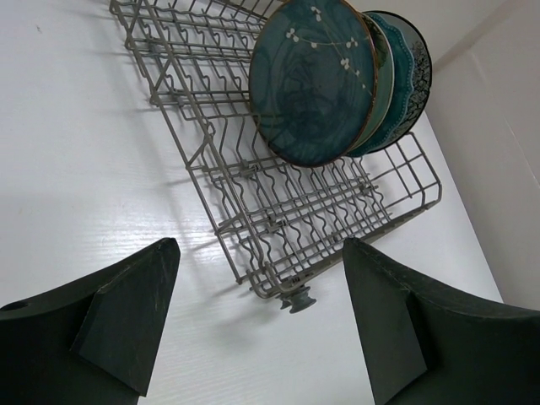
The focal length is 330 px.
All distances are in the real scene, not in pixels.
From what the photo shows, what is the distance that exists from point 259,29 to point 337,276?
1.538 ft

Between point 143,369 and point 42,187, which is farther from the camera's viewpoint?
point 42,187

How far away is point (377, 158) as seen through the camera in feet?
2.21

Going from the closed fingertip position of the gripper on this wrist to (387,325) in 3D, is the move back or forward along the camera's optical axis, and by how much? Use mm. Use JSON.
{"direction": "back", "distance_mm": 56}

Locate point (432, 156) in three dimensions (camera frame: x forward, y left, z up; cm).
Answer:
(82.2, -40.1, 12.7)

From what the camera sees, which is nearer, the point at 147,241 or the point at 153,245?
the point at 153,245

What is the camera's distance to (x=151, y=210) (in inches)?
14.53

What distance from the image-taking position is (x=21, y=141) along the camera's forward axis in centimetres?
32.2

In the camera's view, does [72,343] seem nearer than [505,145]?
Yes

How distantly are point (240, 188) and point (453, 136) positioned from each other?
0.71m

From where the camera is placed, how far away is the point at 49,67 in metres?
0.37

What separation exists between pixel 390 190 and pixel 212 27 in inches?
17.21

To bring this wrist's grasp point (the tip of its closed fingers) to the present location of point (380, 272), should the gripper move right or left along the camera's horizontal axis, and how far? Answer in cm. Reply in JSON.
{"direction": "right", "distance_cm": 3.9}

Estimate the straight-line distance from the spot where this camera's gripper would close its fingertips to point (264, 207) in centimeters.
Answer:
30.3

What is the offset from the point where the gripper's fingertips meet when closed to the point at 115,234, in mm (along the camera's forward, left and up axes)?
(188, 156, -12)

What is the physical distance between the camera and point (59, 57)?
14.86 inches

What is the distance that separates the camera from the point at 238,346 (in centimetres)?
36.4

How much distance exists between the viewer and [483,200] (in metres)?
0.82

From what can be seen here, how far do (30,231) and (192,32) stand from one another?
1.243ft

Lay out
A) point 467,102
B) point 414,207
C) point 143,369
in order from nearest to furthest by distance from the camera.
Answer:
point 143,369
point 414,207
point 467,102

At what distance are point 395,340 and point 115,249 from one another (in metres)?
0.31

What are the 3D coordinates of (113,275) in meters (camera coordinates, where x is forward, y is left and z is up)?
(0.098, 0.048, -0.020)

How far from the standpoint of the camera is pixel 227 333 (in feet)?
1.19

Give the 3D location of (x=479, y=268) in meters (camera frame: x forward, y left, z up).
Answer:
(0.735, -0.466, -0.138)

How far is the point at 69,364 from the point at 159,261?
0.06 metres

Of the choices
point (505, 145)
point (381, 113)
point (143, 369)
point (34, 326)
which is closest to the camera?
point (34, 326)

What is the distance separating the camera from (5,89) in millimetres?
332
